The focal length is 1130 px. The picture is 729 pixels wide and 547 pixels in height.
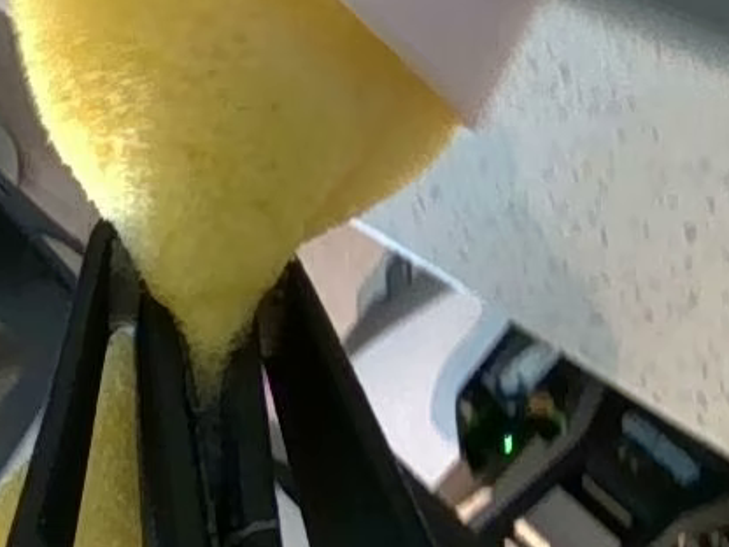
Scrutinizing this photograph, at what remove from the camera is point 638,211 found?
355 millimetres

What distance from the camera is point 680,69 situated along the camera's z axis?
338 mm

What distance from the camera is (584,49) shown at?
353mm

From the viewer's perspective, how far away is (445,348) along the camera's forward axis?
1.18 metres

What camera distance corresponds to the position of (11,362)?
0.54 m

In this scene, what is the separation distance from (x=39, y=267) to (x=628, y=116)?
11.54 inches

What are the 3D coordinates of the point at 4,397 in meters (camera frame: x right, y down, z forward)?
(-0.177, 0.061, 0.538)

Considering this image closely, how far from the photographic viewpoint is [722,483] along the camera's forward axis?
106.9cm

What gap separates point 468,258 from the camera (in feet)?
1.27

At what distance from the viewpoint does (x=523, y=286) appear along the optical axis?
38.0 centimetres

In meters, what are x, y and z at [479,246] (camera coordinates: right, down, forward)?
(0.034, -0.009, 0.385)

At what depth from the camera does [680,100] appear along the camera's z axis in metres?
0.34

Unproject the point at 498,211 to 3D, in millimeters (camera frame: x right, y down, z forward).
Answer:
(40, -20, 378)
